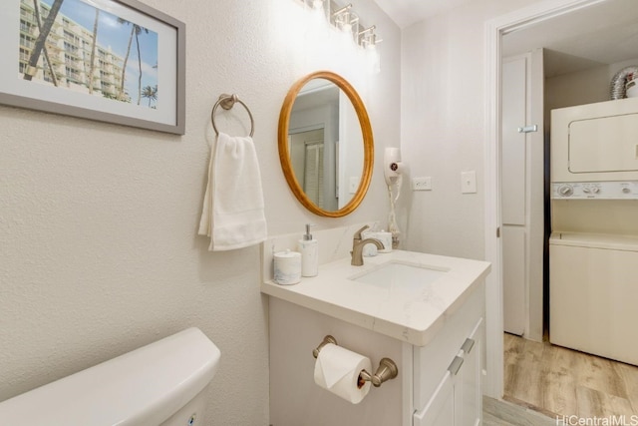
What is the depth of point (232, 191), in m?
0.818
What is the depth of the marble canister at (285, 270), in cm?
93.1
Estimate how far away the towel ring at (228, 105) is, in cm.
84.9
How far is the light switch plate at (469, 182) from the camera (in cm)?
155.8
